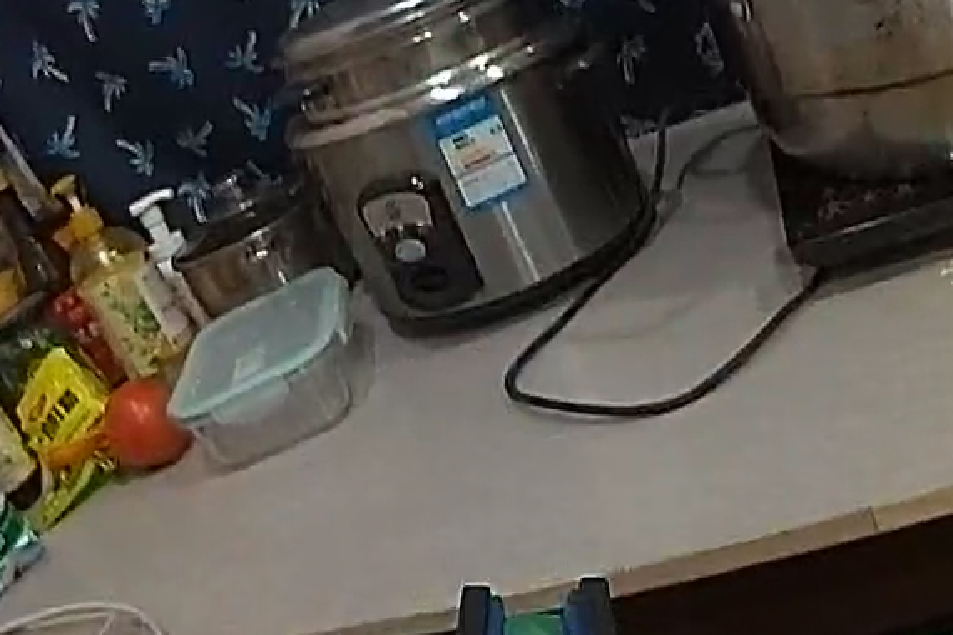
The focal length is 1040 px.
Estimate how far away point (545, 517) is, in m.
0.56
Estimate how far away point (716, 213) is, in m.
0.82
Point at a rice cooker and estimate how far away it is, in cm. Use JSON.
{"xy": [460, 127], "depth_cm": 71.9}
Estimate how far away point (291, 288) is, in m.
0.86
